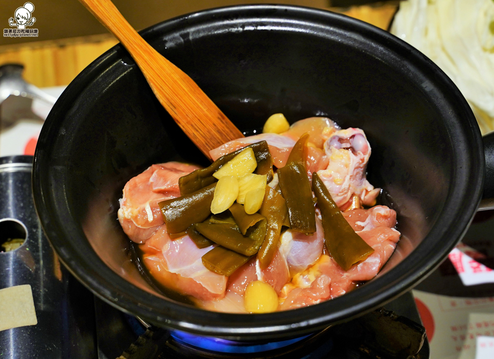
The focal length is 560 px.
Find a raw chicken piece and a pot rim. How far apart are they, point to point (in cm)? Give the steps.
Raw chicken piece: pixel (333, 273), depth ≈ 34.3 cm
Pot rim: pixel (273, 320), depth ≈ 26.1 cm
Difference across the image ≈ 4.1 cm
Depth difference = 34.3 − 26.1 = 8.2 cm
Distance = √(difference across the image² + depth difference²) = √(4.1² + 8.2²) = 9.2 cm
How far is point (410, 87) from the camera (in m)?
0.344
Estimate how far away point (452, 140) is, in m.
0.316
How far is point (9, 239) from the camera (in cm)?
39.6
